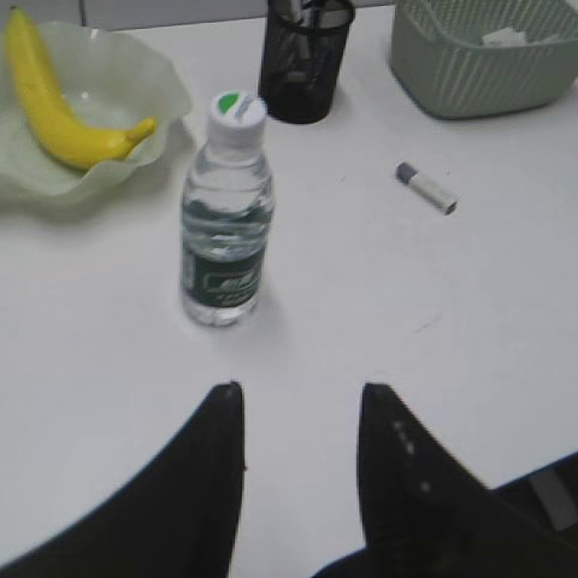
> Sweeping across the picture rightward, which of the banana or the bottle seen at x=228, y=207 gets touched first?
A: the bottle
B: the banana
B
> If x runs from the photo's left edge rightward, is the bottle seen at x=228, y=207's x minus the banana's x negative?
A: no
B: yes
A
